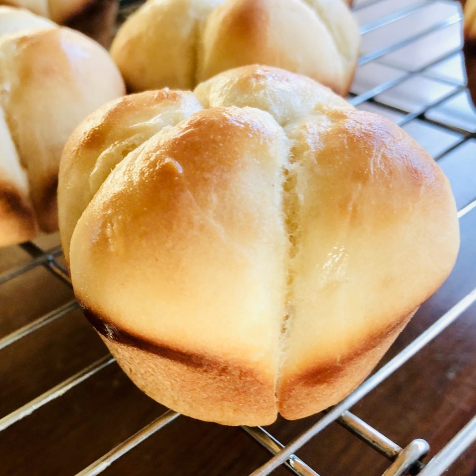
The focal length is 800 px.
how far away is the cloverleaf dinner roll at x=250, y=240 from the camera in this shot
No need to be exact.
Answer:
About 15 cm from the camera.
how far away is the spot at pixel x=207, y=228 from the camera in this shot
No need to be exact.
Answer:
About 15 cm from the camera.
how far away is the spot at pixel x=311, y=301 from the camera in this shot
No need to be exact.
Answer:
About 15 cm from the camera.
how far away is the spot at pixel x=405, y=221 from the camera in this shot
No need to be exact.
Answer:
About 16 cm from the camera.
how far away is the spot at pixel x=238, y=352 from the camera in this shot
No need to be exact.
Answer:
About 15 cm from the camera.
Please compute the straight-line distance between the spot at pixel x=207, y=228 and the spot at pixel x=405, y=221. No need to be exact.
Answer:
I'd say 4 cm.
Could you tell me how far apart the spot at pixel x=238, y=352 and the cloverleaf dinner roll at x=250, y=240 really are? No need to be exact.
Answer:
The distance is about 2 cm.
